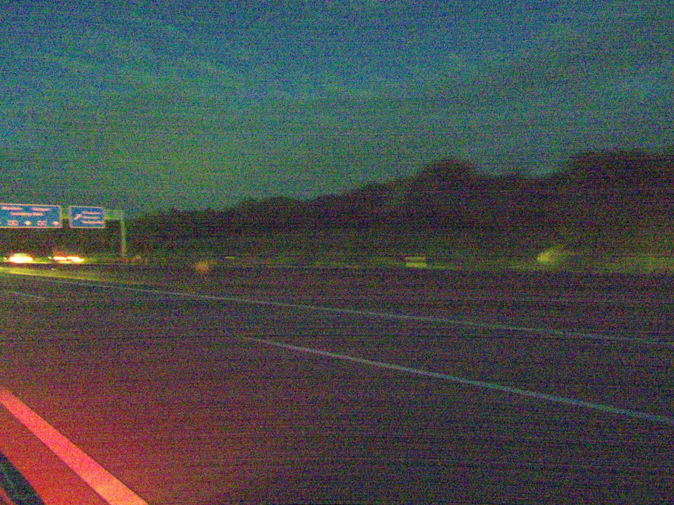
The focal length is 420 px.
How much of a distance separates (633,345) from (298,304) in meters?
7.89

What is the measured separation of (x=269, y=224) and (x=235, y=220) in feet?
35.4

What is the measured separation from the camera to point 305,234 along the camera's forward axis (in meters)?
50.8

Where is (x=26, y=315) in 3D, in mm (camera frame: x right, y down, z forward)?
(-8097, 1604, 10804)

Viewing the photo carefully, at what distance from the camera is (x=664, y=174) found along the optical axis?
93.6ft

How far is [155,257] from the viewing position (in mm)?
69652

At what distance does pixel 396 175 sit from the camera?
4326cm

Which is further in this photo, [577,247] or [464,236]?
[464,236]

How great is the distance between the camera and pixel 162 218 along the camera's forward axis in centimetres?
7798

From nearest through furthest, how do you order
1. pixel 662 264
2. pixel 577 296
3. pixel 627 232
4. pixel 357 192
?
1. pixel 577 296
2. pixel 662 264
3. pixel 627 232
4. pixel 357 192

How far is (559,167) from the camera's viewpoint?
34951 mm

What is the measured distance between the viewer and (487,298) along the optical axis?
9.89m

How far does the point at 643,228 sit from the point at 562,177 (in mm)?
8449

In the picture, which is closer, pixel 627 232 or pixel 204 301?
pixel 204 301

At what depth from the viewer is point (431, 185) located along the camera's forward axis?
135ft

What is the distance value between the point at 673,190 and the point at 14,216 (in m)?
79.8

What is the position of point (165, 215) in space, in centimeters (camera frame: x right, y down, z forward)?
(-3221, -678, 7815)

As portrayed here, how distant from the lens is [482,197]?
122 ft

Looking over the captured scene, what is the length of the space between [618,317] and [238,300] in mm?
10047

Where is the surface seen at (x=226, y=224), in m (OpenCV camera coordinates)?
(-18.93, -4.70, 71.63)

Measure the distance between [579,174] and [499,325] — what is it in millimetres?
27765

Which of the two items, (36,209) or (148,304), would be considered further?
(36,209)

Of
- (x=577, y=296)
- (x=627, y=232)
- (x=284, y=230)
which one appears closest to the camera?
(x=577, y=296)
